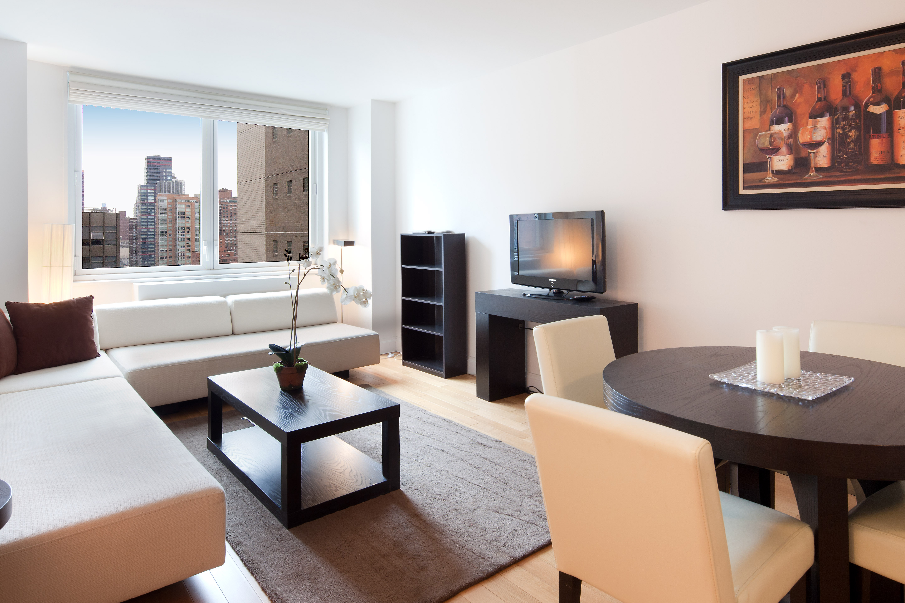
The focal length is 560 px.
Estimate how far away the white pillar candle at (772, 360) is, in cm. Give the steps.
Edges: (771, 330), (771, 383)
Physical span: about 15.6 cm
Span in the image = 383 - 330 = 53 px
Distance = focal length * physical span / span in the image = 560 * 15.6 / 53 = 164.8 cm
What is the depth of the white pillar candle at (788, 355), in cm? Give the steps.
Edges: (784, 326), (797, 378)
Physical span: about 16.3 cm
Span in the image = sqrt((797 - 784)^2 + (378 - 326)^2) = 54 px
Distance = focal length * physical span / span in the image = 560 * 16.3 / 54 = 169.0 cm
